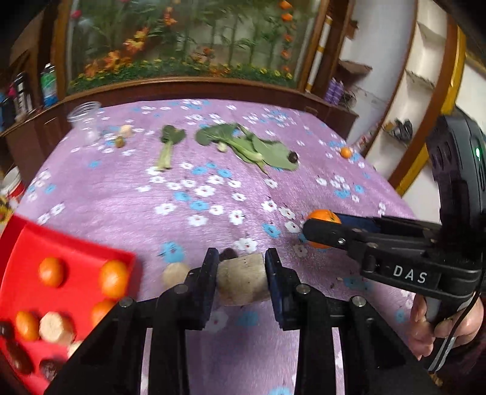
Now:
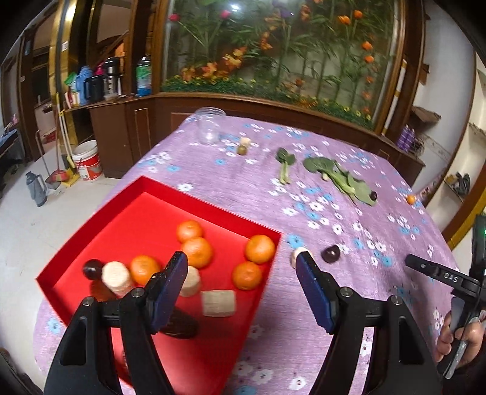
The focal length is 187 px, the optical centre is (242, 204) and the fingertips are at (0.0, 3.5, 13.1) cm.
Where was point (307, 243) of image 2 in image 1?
[188, 250]
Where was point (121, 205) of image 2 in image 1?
[5, 253]
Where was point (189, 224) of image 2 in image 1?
[45, 264]
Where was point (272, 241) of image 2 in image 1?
[124, 267]
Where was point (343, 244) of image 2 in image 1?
[246, 238]
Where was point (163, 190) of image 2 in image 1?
[29, 225]
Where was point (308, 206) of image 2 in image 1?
[192, 193]
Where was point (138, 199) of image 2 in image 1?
[17, 241]
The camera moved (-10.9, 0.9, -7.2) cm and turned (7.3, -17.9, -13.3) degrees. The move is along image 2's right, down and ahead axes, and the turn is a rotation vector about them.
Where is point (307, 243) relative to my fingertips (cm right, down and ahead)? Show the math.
Match in image 1: (188, 250)
Lens distortion: too large to triangulate
Estimated depth ≈ 26.7 cm
Right of the camera ≈ 9.9 cm
Down from the camera ≈ 5.9 cm
Offset = (right, down, depth) - fingertips = (9.9, 5.9, 26.7) - (0.0, 3.5, 13.1) = (9.9, 2.4, 13.6) cm
If I closed now, would that point be between the fingertips? no
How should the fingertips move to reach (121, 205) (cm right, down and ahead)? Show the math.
Match in image 1: (5, 253)
Lens distortion: too large to triangulate
Estimated depth ≈ 24.0 cm
Right of the camera ≈ -18.2 cm
Down from the camera ≈ 0.1 cm
Offset = (right, down, depth) - fingertips = (-18.2, 0.1, 24.0) - (0.0, 3.5, 13.1) = (-18.2, -3.4, 10.9) cm
If I closed now, would that point be between the fingertips? no
